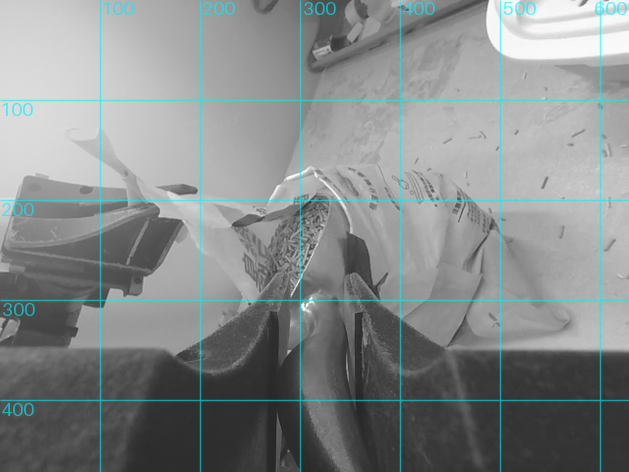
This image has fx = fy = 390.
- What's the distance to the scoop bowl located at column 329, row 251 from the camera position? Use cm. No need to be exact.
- Somewhere near 18 centimetres.
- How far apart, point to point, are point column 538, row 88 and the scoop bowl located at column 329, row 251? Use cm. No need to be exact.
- Close to 28 centimetres.
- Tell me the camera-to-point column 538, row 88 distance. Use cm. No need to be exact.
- 33 centimetres, roughly.
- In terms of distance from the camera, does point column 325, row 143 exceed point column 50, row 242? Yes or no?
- Yes.
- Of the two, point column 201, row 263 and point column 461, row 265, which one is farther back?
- Looks like point column 201, row 263.
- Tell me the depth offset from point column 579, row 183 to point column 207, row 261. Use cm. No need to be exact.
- Point column 207, row 261 sits 50 centimetres further back.
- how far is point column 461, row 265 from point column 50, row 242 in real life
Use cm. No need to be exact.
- It's about 28 centimetres.
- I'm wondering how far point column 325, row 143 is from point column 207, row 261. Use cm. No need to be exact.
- Somewhere around 33 centimetres.
